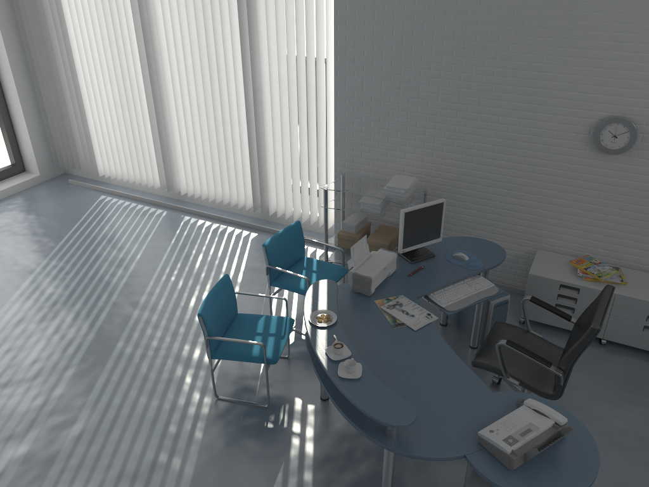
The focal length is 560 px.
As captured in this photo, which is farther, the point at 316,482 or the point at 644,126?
the point at 644,126

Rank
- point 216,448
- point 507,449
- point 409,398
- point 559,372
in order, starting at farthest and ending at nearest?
1. point 216,448
2. point 559,372
3. point 409,398
4. point 507,449

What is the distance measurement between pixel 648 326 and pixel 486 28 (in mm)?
2490

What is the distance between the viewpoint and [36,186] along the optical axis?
7187 mm

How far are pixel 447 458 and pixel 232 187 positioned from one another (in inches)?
167

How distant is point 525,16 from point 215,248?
3494mm

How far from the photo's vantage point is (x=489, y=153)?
180 inches

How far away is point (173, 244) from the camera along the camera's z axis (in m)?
5.80

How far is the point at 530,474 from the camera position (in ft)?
7.94

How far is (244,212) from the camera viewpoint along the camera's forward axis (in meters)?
6.38

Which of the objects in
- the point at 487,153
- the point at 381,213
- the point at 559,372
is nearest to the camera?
the point at 559,372

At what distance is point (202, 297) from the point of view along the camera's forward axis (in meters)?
4.96

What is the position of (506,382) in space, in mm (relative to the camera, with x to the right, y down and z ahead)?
(1288, 987, 3987)

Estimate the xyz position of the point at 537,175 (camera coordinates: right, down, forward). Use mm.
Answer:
(1688, -541, 4462)

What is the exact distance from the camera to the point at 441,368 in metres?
3.01

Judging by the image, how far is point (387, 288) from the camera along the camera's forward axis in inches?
145

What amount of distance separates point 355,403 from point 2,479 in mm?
2264

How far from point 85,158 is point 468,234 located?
4814mm

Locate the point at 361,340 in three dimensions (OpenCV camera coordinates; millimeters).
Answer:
(213, 554, 3223)

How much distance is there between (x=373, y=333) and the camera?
10.7 ft

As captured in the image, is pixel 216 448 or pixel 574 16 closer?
pixel 216 448

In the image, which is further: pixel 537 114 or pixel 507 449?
pixel 537 114

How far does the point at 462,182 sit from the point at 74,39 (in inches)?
181
